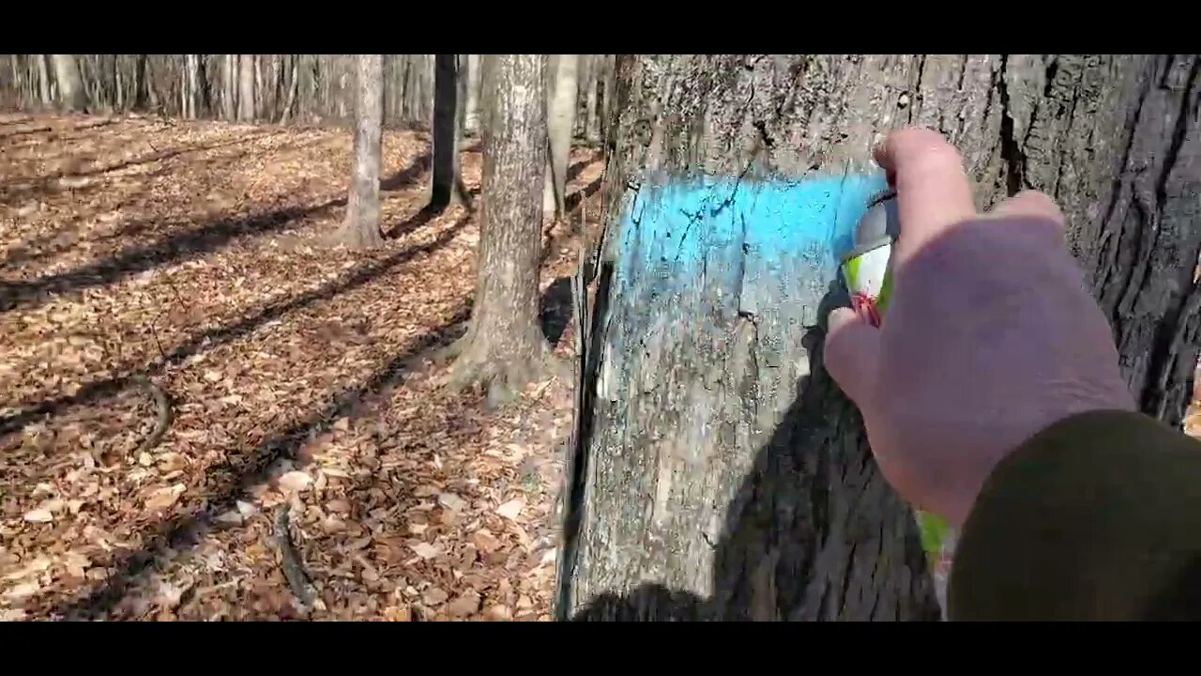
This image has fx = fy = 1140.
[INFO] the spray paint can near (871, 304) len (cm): 18
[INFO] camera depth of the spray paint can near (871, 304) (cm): 49
